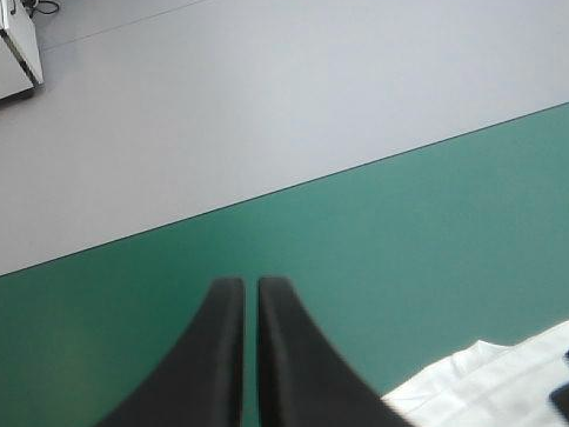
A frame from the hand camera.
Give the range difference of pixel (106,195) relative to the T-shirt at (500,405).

~1.28 metres

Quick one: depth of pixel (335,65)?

~1.92 metres

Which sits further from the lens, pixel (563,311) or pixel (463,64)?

pixel (463,64)

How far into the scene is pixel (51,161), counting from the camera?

~1.89 metres

